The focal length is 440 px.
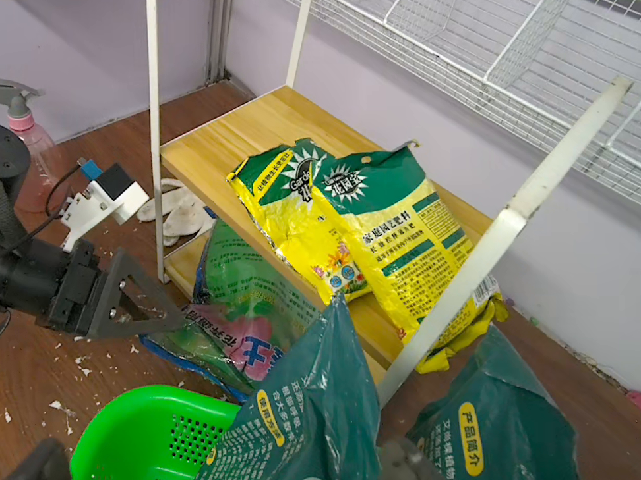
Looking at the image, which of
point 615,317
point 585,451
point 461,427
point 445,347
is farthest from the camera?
point 615,317

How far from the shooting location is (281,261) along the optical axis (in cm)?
36.6

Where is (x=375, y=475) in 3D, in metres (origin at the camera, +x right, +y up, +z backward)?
(0.021, -0.093, -0.203)

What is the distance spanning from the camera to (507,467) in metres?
0.21

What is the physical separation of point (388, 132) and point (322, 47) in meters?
0.17

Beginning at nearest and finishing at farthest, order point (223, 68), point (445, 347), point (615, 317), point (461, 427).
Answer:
point (461, 427)
point (445, 347)
point (615, 317)
point (223, 68)

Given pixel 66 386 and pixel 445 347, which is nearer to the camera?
pixel 445 347

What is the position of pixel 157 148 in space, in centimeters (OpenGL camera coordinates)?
(-15.8, 8.4, -40.5)

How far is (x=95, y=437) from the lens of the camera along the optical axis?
1.129 ft

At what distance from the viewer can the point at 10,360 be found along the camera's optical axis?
443mm

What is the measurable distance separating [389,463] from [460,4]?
2.001 ft

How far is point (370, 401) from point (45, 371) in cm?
41.0

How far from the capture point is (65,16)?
59.4 cm

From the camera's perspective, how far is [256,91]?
0.85 metres

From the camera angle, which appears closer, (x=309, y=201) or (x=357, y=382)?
(x=357, y=382)

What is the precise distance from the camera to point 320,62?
742 millimetres

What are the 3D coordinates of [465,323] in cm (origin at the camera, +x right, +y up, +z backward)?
(9.8, -5.5, -35.1)

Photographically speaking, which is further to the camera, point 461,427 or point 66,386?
point 66,386

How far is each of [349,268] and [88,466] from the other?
0.26m

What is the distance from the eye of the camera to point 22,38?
0.56 meters

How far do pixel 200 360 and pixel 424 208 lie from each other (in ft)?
0.76

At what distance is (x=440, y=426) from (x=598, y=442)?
1.478ft

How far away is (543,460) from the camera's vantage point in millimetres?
198
